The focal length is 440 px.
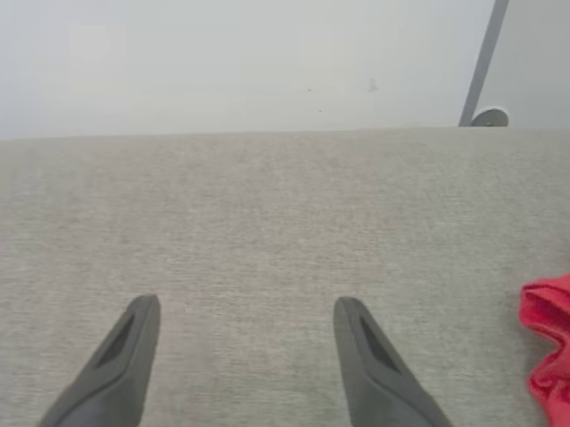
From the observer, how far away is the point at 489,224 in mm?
244

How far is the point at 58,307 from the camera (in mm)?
189

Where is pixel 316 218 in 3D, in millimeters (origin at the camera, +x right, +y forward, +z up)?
(16, 241, -3)

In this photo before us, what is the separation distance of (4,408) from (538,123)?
0.571 meters

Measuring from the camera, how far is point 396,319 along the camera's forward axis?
0.193 m

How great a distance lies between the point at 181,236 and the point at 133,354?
0.479 feet

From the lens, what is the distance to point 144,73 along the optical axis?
0.469 m

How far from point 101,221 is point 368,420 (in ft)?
0.636

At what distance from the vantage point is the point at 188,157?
0.289 meters

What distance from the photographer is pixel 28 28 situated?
431 mm

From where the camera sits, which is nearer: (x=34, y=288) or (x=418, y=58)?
(x=34, y=288)

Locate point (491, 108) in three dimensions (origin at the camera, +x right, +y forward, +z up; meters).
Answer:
(0.226, 0.515, 0.115)

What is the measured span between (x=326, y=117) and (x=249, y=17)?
139 millimetres

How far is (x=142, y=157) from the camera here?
0.289m

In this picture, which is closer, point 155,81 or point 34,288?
point 34,288

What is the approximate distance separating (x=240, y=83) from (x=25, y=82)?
24.1 centimetres

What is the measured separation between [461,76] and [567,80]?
0.116 meters

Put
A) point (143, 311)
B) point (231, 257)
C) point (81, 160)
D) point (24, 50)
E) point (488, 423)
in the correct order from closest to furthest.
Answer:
point (143, 311) → point (488, 423) → point (231, 257) → point (81, 160) → point (24, 50)

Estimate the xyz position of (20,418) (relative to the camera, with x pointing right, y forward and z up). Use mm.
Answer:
(-99, 151, -77)

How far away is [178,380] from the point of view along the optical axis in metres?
0.165

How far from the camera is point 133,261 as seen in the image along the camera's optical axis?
210 mm

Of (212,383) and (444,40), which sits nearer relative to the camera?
(212,383)

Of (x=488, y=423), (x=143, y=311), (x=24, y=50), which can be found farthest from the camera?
(x=24, y=50)
